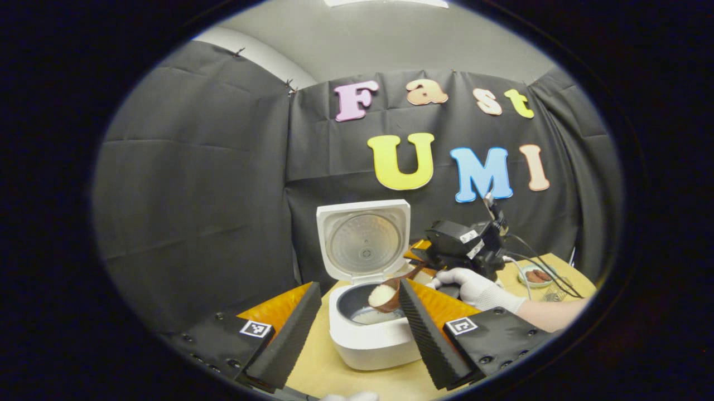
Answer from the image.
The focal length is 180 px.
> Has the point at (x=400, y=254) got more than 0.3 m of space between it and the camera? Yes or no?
Yes.
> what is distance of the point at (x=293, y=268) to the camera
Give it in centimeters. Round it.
96 cm.
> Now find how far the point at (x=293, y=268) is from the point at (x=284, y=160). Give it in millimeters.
751 mm.
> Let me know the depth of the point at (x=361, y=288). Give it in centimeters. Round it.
47 cm.
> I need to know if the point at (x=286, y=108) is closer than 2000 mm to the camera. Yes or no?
Yes.
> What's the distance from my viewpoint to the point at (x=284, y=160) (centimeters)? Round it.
101 cm.
